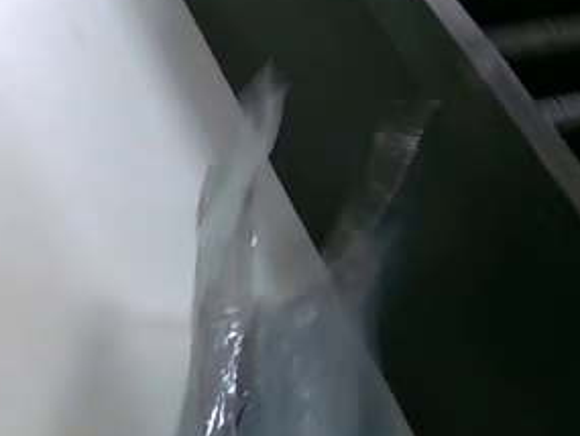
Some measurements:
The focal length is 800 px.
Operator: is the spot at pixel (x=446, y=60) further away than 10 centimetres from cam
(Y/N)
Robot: Y
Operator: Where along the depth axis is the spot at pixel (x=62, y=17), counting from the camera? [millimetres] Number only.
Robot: 440
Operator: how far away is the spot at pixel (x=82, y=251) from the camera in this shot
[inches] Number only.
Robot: 14.3
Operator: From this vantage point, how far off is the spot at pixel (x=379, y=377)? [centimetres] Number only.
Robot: 37.6
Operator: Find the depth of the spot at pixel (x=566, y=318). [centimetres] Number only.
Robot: 27.3
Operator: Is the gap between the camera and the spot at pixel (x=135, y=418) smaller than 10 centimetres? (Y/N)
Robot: N
